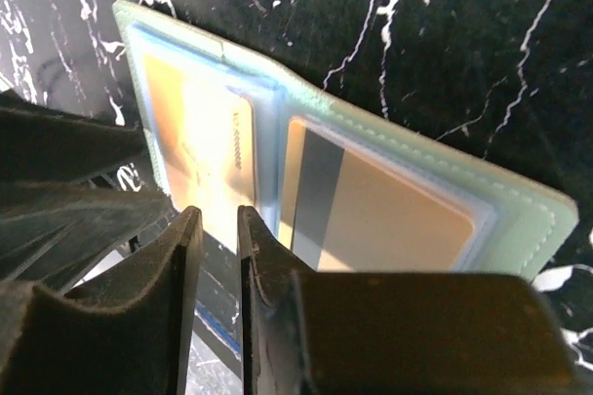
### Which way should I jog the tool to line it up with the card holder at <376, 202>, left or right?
The card holder at <376, 202>? right.

